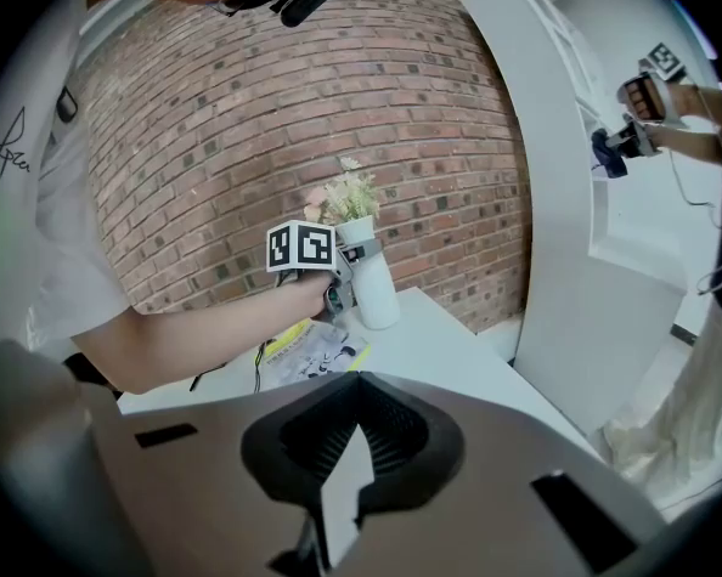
[INFO] the vase seen at 372,286 compared to the point at 340,191, nearer: point at 340,191
[INFO] range to the point at 370,201 (metres): 0.329
[INFO] line length the vase seen at 372,286 to the point at 411,282 (metres): 0.274
[INFO] 3D dist the point at 528,242 to the point at 252,258 (metres): 1.087
[INFO] the point at 252,258 depth (metres): 0.476
[INFO] deeper of the point at 413,374 and the point at 411,282: point at 411,282
